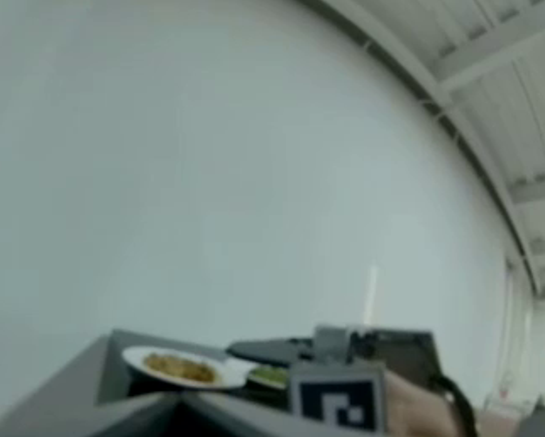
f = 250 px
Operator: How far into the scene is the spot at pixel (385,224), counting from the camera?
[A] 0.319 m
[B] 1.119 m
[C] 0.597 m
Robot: B
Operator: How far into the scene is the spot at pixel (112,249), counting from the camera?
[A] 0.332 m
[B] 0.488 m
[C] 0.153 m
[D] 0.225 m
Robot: B
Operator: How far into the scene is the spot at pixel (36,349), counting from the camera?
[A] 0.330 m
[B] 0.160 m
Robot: A
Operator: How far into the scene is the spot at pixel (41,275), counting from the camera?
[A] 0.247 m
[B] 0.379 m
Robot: B
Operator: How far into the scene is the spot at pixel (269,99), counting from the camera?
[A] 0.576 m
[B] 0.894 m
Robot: B
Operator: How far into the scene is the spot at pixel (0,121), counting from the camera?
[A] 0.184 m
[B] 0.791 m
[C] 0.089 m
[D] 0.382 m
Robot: D
